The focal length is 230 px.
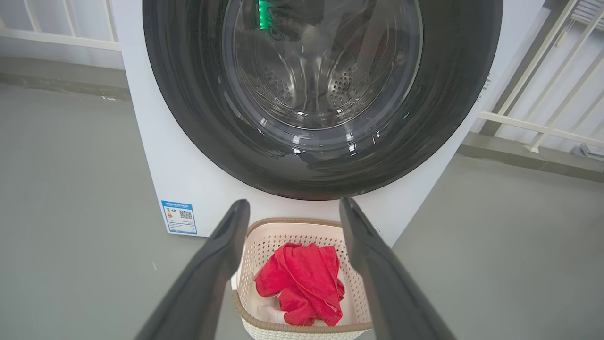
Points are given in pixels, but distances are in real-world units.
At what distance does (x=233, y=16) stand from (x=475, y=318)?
80.9cm

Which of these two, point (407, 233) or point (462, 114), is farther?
point (407, 233)

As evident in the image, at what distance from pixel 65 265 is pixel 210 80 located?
53.0cm

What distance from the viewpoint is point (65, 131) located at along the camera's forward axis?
2.593ft

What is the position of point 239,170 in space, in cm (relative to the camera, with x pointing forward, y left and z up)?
(41.3, 11.3, -1.2)

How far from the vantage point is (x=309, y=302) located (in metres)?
0.394

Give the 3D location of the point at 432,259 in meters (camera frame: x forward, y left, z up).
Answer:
(0.659, -0.376, -0.278)

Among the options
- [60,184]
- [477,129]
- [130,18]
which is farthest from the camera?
[477,129]

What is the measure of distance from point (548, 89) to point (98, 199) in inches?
84.25

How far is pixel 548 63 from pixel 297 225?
1654 mm

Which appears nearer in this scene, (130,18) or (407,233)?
(130,18)

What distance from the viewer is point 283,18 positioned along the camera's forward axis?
33.0 centimetres

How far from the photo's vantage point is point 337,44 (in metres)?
0.349

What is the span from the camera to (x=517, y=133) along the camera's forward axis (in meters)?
1.492

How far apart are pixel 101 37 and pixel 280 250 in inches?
48.25

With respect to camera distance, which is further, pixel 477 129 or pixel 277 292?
pixel 477 129

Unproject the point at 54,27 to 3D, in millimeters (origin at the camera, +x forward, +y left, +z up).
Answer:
(929, 1100, 606)

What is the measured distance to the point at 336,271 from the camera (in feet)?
1.456

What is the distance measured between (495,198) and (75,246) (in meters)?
1.477

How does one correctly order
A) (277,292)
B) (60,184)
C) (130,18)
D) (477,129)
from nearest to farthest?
1. (130,18)
2. (277,292)
3. (60,184)
4. (477,129)

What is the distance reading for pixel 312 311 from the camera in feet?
1.245

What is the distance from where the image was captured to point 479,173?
117.3 cm

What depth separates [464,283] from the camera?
613 millimetres
